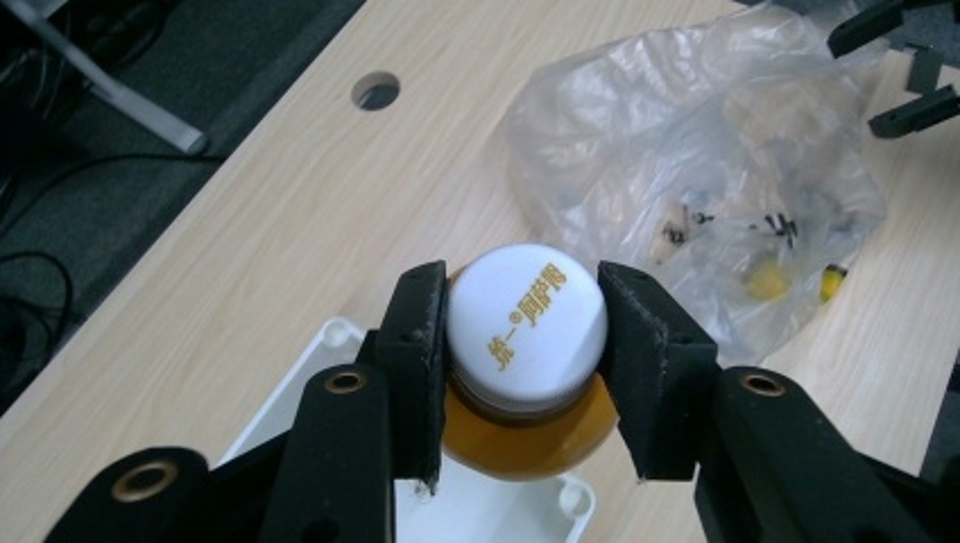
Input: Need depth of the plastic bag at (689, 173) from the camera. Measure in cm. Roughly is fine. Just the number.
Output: 36
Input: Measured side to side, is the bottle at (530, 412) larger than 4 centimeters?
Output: No.
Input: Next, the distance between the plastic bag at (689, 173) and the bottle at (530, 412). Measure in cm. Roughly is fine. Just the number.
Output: 32
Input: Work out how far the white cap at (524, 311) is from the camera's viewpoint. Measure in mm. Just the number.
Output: 89
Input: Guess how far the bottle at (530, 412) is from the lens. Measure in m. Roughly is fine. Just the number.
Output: 0.09
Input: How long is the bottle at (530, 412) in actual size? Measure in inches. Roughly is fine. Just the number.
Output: 2
